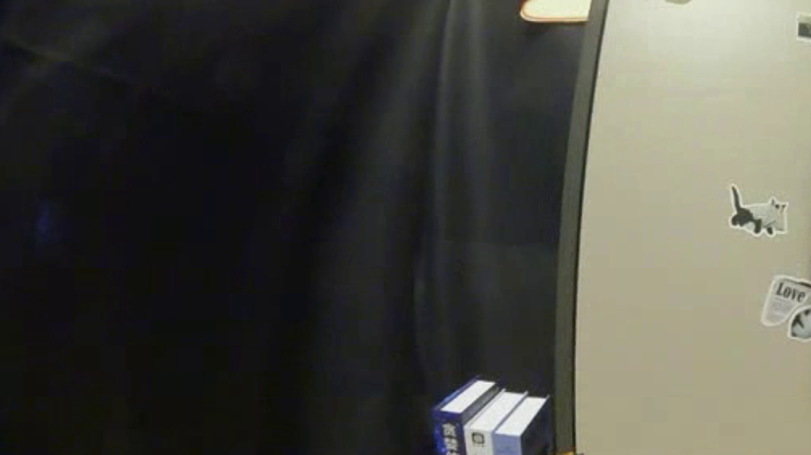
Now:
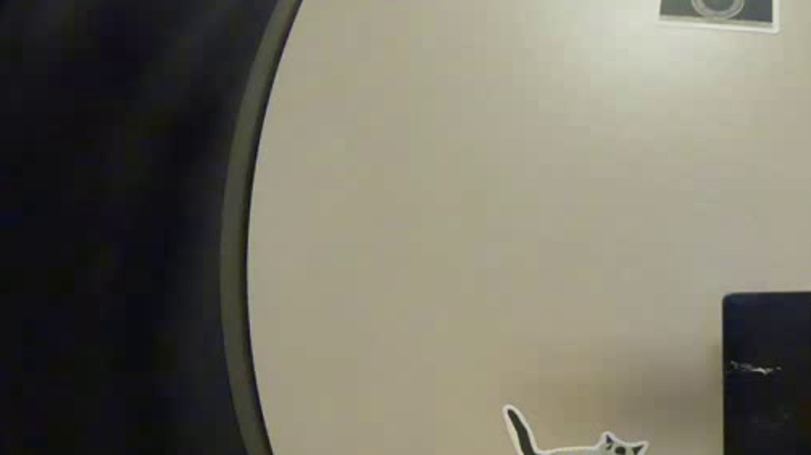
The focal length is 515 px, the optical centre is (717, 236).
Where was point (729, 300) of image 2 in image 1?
out of view
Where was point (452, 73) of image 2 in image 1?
[709, 49]
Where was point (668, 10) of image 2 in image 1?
[799, 36]
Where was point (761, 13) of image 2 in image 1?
out of view
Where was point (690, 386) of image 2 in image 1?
[806, 179]
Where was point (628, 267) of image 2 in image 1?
[785, 131]
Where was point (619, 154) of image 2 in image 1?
[783, 89]
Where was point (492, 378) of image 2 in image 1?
[726, 172]
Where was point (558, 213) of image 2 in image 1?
[759, 109]
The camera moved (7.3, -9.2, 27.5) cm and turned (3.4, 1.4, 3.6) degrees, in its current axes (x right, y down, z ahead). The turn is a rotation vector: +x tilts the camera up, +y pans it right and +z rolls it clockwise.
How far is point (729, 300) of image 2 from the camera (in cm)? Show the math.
Match in image 1: out of view, so can't triangulate
Depth by eye ≈ 13.9 cm
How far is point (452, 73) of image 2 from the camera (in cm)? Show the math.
Match in image 1: (709, 49)
Lens distortion: too large to triangulate
Depth by eye ≈ 17.0 cm
